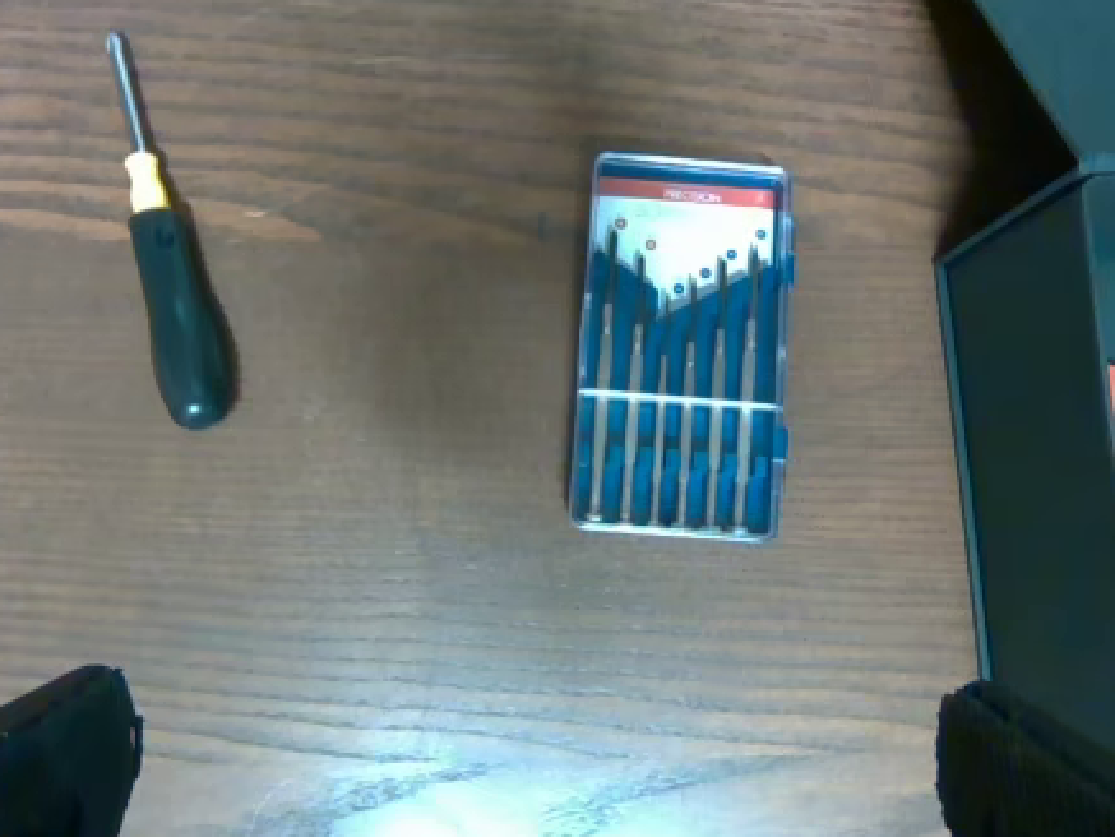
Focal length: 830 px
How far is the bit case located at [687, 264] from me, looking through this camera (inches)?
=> 12 in
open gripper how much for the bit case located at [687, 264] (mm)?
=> 71 mm
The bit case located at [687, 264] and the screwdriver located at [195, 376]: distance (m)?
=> 0.17 m
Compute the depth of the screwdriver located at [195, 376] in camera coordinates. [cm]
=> 27 cm
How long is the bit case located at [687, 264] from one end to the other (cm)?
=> 13 cm
